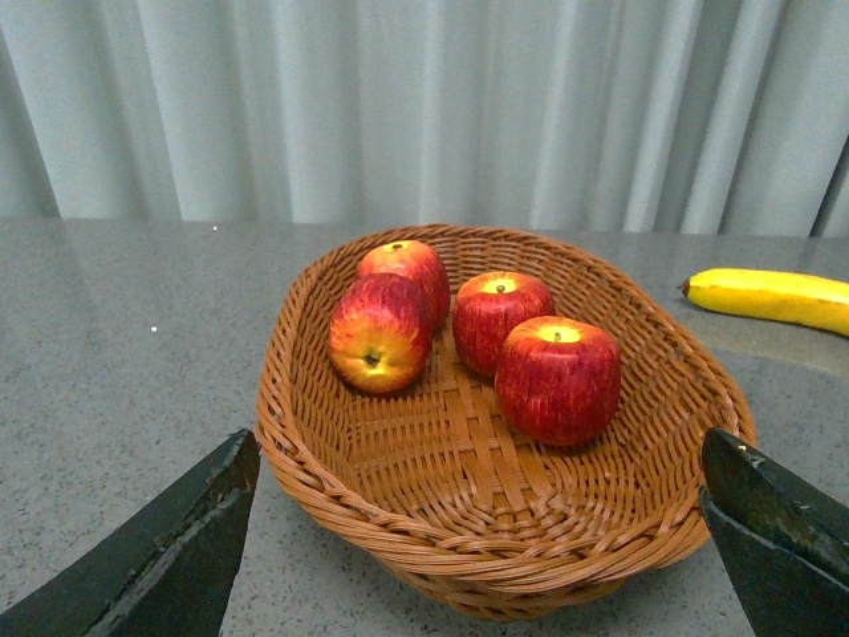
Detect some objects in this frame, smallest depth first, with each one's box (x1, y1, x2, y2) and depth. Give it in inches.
brown wicker basket: [256, 224, 756, 620]; 10.2 in
red apple: [495, 316, 621, 446]; 10.7 in
red apple: [328, 272, 434, 393]; 12.3 in
red apple: [452, 271, 555, 377]; 13.0 in
red apple: [357, 240, 451, 328]; 14.8 in
yellow banana: [681, 268, 849, 336]; 17.7 in
white curtain: [0, 0, 849, 236]; 24.1 in

